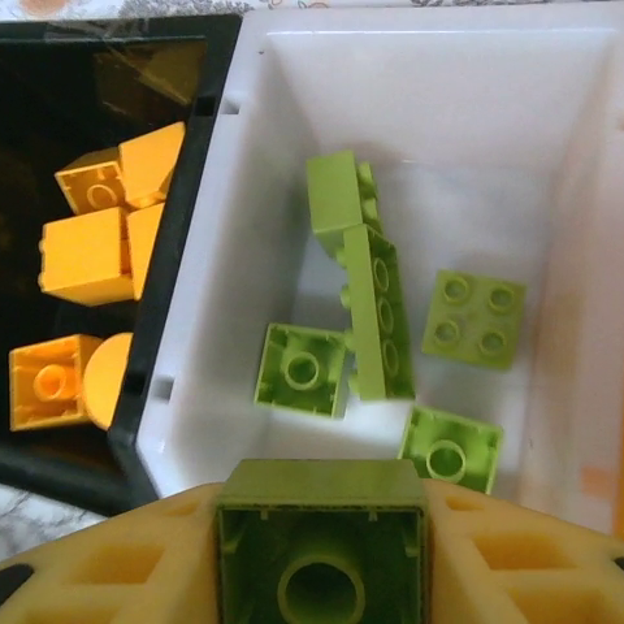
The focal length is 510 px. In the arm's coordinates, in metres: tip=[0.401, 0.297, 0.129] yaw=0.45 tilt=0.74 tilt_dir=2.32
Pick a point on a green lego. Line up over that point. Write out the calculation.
Green lego: pixel (324, 538)
Going straight down, the gripper lands at: (320, 505)
Offset right in the image ≈ 0.004 m
Offset up in the image ≈ -0.003 m
Image right, in the arm's axes = (cos(yaw), sin(yaw)) = (cos(0.45), sin(0.45)) = (0.900, 0.435)
Image up, in the arm's axes = (-sin(yaw), cos(yaw)) = (-0.435, 0.900)
Move = offset right × image right + offset up × image up = 0.004 × (0.900, 0.435) + (-0.003) × (-0.435, 0.900) = (0.005, -0.001) m
New position = tip + move = (0.401, 0.297) + (0.005, -0.001) = (0.406, 0.296) m
Length of the move = √(0.005² + (-0.001)²) = 0.005 m
Lined up before the move (within 0.02 m)? 0.005 < 0.02, so yes
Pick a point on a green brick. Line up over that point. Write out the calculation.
Green brick: pixel (450, 447)
Going straight down, the gripper lands at: (320, 505)
Offset right in the image ≈ 0.022 m
Offset up in the image ≈ 0.009 m
Image right, in the arm's axes = (cos(yaw), sin(yaw)) = (cos(0.45), sin(0.45)) = (0.900, 0.435)
Image up, in the arm's axes = (-sin(yaw), cos(yaw)) = (-0.435, 0.900)
Move = offset right × image right + offset up × image up = 0.022 × (0.900, 0.435) + 0.009 × (-0.435, 0.900) = (0.016, 0.018) m
New position = tip + move = (0.401, 0.297) + (0.016, 0.018) = (0.417, 0.315) m
Length of the move = √(0.016² + 0.018²) = 0.024 m
Lined up before the move (within 0.02 m)? 0.024 ≥ 0.02, so no
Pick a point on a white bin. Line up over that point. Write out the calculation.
White bin: pixel (499, 120)
Going straight down, the gripper lands at: (320, 505)
Offset right in the image ≈ 0.048 m
Offset up in the image ≈ 0.119 m
Image right, in the arm's axes = (cos(yaw), sin(yaw)) = (cos(0.45), sin(0.45)) = (0.900, 0.435)
Image up, in the arm's axes = (-sin(yaw), cos(yaw)) = (-0.435, 0.900)
Move = offset right × image right + offset up × image up = 0.048 × (0.900, 0.435) + 0.119 × (-0.435, 0.900) = (-0.009, 0.128) m
New position = tip + move = (0.401, 0.297) + (-0.009, 0.128) = (0.392, 0.425) m
Length of the move = √((-0.009)² + 0.128²) = 0.128 m
Lined up before the move (within 0.02 m)? 0.128 ≥ 0.02, so no
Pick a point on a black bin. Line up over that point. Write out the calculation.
Black bin: pixel (43, 94)
Going straight down, the gripper lands at: (320, 505)
Offset right in the image ≈ -0.133 m
Offset up in the image ≈ 0.159 m
Image right, in the arm's axes = (cos(yaw), sin(yaw)) = (cos(0.45), sin(0.45)) = (0.900, 0.435)
Image up, in the arm's axes = (-sin(yaw), cos(yaw)) = (-0.435, 0.900)
Move = offset right × image right + offset up × image up = -0.133 × (0.900, 0.435) + 0.159 × (-0.435, 0.900) = (-0.189, 0.085) m
New position = tip + move = (0.401, 0.297) + (-0.189, 0.085) = (0.212, 0.382) m
Length of the move = √((-0.189)² + 0.085²) = 0.207 m
Lined up before the move (within 0.02 m)? 0.207 ≥ 0.02, so no
